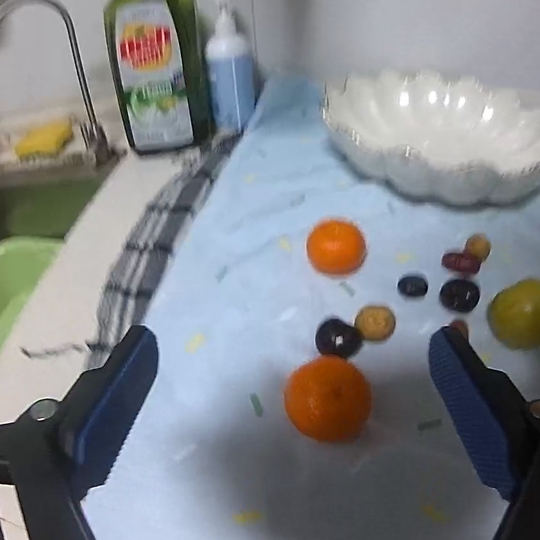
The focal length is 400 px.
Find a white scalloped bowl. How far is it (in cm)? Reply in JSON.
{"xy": [452, 142], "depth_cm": 46.6}
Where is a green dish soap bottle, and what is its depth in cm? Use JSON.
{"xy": [160, 78], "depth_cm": 41.9}
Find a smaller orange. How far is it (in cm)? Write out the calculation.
Position in the image: (335, 246)
Edges: (306, 245), (365, 249)
Size in the image = sqrt((365 - 306)^2 + (249 - 245)^2) = 59 px
True size: about 4.5 cm
Depth = focal length * true size / size in the image = 400 * 4.5 / 59 = 30.5 cm
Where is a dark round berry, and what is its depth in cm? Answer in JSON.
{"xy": [335, 336], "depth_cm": 23.3}
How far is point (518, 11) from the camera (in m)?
0.450
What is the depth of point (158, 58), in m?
0.405
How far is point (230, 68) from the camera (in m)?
0.454
